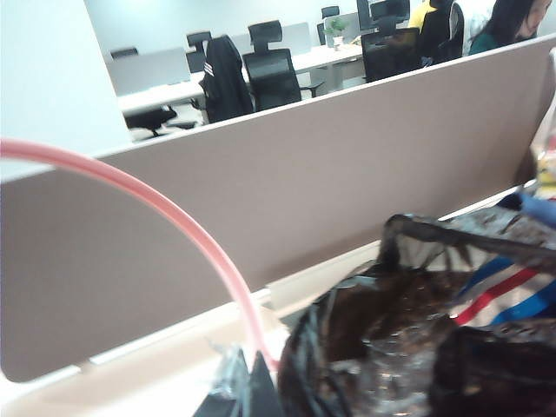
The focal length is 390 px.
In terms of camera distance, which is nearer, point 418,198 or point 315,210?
point 315,210

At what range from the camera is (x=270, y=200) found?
674 millimetres

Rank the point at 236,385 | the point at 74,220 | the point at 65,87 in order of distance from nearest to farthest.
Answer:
the point at 236,385
the point at 74,220
the point at 65,87

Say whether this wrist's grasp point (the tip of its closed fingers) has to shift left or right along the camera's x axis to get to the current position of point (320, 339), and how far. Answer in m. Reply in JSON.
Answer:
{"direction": "right", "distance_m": 0.034}

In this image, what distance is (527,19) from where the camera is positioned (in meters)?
1.743

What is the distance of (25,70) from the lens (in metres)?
1.657

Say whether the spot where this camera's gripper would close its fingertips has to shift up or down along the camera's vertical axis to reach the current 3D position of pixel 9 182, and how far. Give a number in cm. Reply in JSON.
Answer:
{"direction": "up", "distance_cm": 7.4}

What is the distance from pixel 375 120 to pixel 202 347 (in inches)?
19.50

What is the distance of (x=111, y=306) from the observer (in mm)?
630

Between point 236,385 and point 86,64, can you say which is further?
point 86,64

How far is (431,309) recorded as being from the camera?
0.995 ft

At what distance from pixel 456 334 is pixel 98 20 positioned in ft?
16.519

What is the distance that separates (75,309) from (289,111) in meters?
0.453

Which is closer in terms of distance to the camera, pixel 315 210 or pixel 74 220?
pixel 74 220

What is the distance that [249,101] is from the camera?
2.958 metres

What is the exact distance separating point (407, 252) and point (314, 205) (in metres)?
0.396

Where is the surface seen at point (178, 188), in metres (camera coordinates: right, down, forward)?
(-0.163, -0.033, 0.603)

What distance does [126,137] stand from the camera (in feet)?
7.023

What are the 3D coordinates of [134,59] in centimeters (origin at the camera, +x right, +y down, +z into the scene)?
(-140.4, -139.4, 368.2)

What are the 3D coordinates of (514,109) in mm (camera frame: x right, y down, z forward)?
(483, -212, 835)

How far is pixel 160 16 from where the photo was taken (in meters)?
4.500

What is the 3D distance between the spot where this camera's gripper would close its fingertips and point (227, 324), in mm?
644

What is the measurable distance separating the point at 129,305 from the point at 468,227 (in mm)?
559

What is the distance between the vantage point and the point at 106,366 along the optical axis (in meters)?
0.663

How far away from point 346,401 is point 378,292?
97 millimetres

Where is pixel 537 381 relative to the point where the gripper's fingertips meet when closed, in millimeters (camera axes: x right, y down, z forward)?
(140, 51, 109)

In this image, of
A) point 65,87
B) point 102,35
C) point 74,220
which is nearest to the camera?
point 74,220
